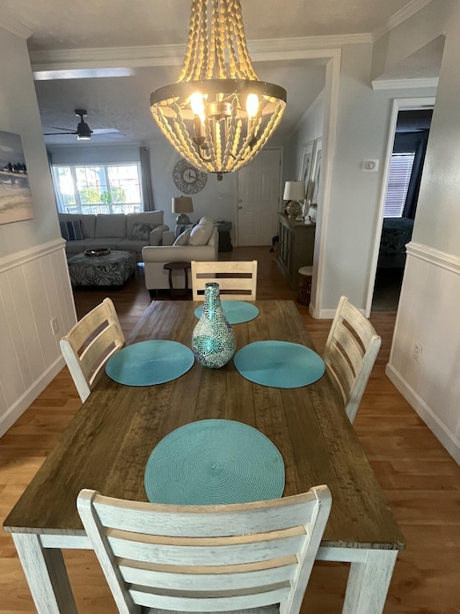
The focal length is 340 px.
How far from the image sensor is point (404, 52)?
227 cm

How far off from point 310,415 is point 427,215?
165cm

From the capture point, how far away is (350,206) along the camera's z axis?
3.16 metres

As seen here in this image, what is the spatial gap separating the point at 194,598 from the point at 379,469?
136 centimetres

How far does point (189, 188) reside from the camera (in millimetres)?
7408

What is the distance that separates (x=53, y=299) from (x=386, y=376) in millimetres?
2609

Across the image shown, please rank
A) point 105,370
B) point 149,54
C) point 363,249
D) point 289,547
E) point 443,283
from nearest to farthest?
1. point 289,547
2. point 105,370
3. point 443,283
4. point 149,54
5. point 363,249

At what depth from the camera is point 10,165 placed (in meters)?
2.04

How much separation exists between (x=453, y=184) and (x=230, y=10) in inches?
58.1

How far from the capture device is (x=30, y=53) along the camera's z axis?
257cm

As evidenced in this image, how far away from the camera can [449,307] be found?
6.25ft

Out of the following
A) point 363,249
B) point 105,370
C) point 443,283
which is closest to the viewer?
point 105,370

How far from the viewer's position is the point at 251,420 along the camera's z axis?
1044 mm

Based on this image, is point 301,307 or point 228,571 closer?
point 228,571

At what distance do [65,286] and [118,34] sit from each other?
1.92 metres

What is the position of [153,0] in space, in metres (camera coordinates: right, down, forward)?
(-0.45, -1.78, 1.91)

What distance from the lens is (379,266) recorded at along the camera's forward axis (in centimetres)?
504

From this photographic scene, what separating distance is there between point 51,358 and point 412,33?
335 centimetres

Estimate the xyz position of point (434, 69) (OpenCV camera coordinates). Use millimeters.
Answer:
(1528, -1786, 2578)

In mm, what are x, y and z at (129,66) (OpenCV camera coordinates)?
(-812, -1936, 2648)

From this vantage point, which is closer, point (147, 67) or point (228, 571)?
point (228, 571)

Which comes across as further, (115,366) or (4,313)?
(4,313)

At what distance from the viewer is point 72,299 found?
2871mm
